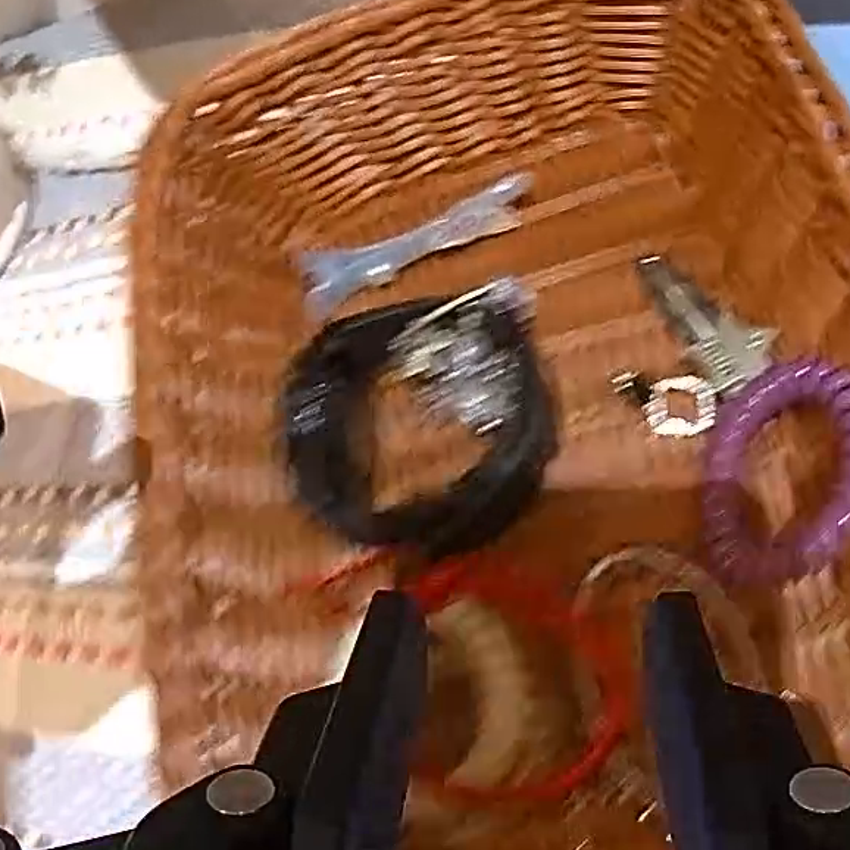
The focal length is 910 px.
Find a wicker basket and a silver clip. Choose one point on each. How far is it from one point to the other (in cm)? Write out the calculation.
Wicker basket: pixel (637, 68), depth ≈ 27.6 cm
Silver clip: pixel (336, 274), depth ≈ 26.7 cm
Gap across the image ≈ 11.4 cm
Depth gap = 27.6 − 26.7 = 0.9 cm
Total distance = √(gap across the image² + depth gap²) = √(11.4² + 0.9²) = 11.4 cm
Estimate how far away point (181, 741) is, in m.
0.172
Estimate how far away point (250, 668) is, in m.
0.197
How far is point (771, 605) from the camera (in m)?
0.207
